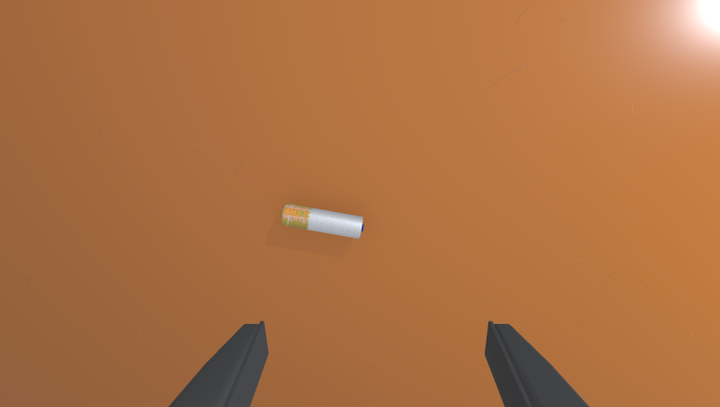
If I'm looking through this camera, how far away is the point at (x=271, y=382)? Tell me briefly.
The z-distance from the camera to the point at (x=271, y=382) is 29.8 cm.
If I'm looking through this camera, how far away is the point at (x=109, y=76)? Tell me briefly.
The z-distance from the camera to the point at (x=109, y=76) is 21.5 cm.
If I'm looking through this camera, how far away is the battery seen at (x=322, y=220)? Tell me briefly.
The z-distance from the camera to the battery seen at (x=322, y=220) is 23.0 cm.
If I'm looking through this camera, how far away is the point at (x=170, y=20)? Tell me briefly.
The z-distance from the camera to the point at (x=170, y=20) is 20.3 cm.
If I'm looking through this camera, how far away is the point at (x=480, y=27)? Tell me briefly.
The z-distance from the camera to the point at (x=480, y=27) is 20.1 cm.
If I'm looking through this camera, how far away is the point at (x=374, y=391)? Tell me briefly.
The z-distance from the camera to the point at (x=374, y=391) is 29.9 cm.
